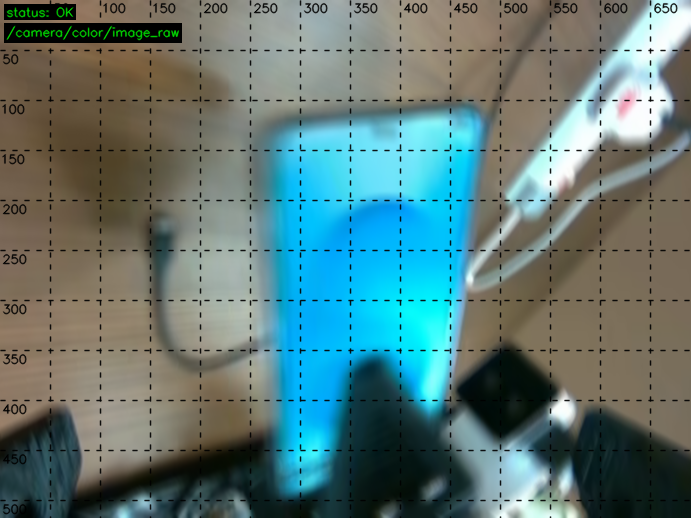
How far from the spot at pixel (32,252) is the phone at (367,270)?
Straight-line distance, the phone at (367,270) to the spot at pixel (32,252): 166 mm.
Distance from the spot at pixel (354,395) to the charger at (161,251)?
From the charger at (161,251) to the spot at pixel (354,395) it is 152 mm.
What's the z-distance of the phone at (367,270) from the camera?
From the lens, the phone at (367,270) is about 159 mm away.
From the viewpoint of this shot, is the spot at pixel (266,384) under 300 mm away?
no
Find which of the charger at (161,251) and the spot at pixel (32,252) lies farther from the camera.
Between the charger at (161,251) and the spot at pixel (32,252), the object deeper in the scene is the charger at (161,251).
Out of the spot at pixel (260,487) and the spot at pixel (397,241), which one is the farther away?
Of the spot at pixel (260,487) and the spot at pixel (397,241), the more remote from the camera is the spot at pixel (260,487).
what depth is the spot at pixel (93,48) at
The camera is separated from the spot at pixel (93,48) by 185 mm.
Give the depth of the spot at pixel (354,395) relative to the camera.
Along the camera's viewing axis, the spot at pixel (354,395) is 176 mm out.
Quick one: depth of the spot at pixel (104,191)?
The camera depth at the spot at pixel (104,191) is 230 mm.
